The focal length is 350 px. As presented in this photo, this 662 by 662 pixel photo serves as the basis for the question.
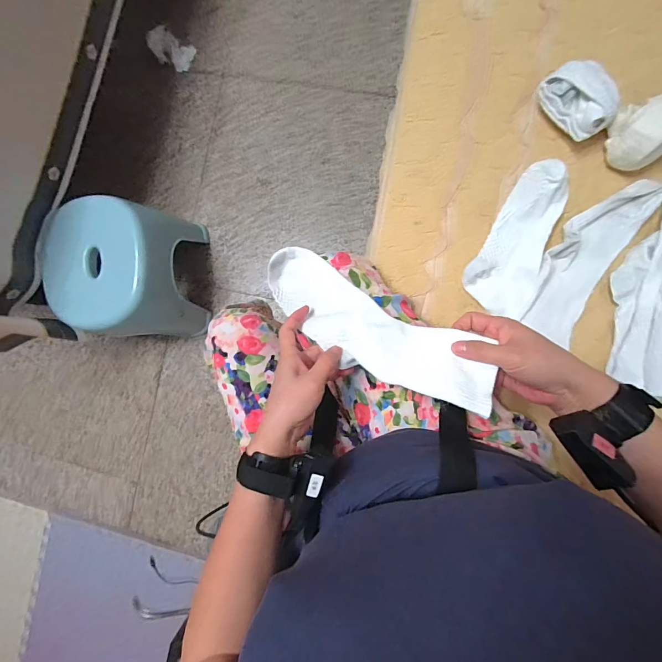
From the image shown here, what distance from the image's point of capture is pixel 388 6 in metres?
0.91

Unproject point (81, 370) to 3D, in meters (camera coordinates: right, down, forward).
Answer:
(-0.743, 0.118, 1.047)

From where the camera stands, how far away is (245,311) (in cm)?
51.5

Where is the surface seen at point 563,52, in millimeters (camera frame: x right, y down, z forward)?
(313, -375, 472)

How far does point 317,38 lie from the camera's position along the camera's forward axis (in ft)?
3.16

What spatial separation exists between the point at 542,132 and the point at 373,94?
0.59m

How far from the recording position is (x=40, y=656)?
1029 mm

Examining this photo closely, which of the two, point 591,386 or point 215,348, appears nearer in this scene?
point 591,386

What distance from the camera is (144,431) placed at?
40.14 inches

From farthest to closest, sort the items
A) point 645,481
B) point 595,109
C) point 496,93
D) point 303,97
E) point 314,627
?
point 303,97, point 496,93, point 595,109, point 645,481, point 314,627

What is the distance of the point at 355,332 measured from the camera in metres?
0.41

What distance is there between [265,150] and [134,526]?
44.77 inches

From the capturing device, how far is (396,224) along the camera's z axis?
520 mm

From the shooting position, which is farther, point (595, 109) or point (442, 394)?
point (595, 109)

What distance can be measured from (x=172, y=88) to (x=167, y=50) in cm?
10.4

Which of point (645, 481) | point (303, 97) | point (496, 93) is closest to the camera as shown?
point (645, 481)

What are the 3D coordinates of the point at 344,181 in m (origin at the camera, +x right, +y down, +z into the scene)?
(0.036, -0.400, 0.938)

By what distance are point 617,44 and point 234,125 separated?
85.5cm

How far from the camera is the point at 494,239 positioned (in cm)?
47.9

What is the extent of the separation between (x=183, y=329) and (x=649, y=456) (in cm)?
87.2

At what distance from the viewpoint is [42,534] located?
104.6 centimetres

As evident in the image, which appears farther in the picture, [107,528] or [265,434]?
[107,528]

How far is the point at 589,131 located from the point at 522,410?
1.203ft
